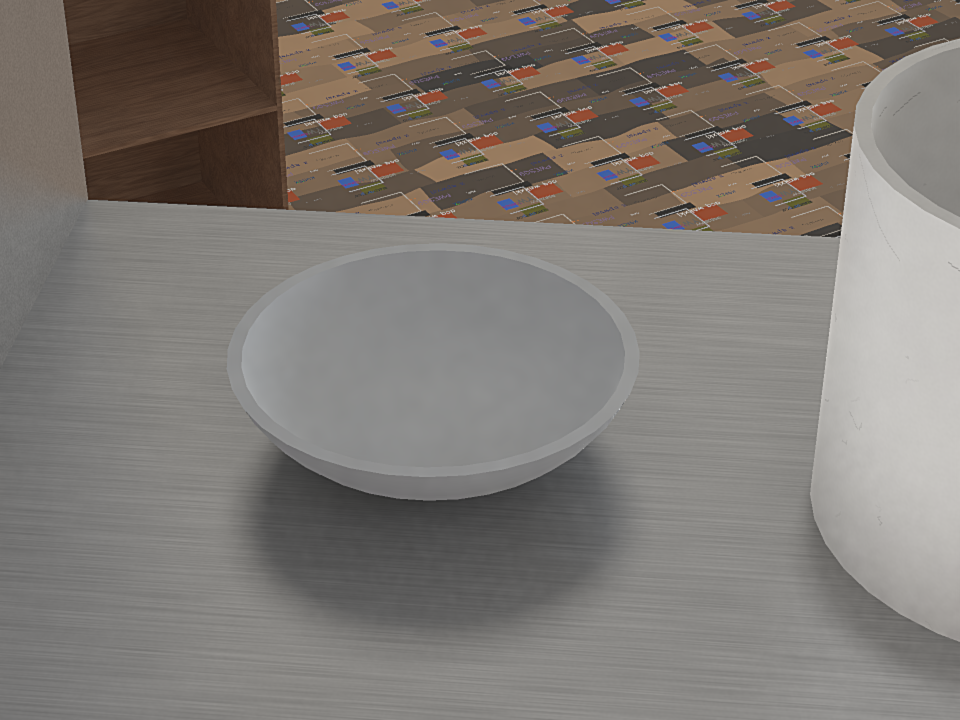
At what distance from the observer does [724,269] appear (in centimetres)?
47.9

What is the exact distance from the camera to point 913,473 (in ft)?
1.186

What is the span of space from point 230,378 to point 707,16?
2877mm

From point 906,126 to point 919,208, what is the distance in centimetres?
5.6

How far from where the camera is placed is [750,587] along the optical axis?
0.385m

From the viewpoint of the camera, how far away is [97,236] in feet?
1.613

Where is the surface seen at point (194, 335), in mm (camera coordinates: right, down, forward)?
(-65, -6, 456)

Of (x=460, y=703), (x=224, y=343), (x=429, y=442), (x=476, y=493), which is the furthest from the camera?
(x=224, y=343)

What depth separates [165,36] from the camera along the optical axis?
2180 millimetres

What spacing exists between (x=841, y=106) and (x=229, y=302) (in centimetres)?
257.2

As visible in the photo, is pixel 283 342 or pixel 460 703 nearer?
pixel 460 703

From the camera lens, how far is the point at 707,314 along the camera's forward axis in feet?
1.520

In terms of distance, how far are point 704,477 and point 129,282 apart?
0.149 meters

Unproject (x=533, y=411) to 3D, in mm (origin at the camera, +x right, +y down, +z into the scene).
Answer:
(11, 11, 425)

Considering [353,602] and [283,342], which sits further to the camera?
[283,342]

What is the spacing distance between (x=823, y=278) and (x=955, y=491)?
127 millimetres

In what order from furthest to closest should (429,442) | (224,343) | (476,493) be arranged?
(224,343)
(429,442)
(476,493)

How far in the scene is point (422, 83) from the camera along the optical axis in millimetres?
3005

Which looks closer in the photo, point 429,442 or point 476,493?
point 476,493

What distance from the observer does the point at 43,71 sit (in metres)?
0.464

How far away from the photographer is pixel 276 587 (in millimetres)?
385

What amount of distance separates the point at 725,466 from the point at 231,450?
10.3cm

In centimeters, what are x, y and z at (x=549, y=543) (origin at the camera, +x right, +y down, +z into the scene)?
(1.4, 3.6, 39.6)
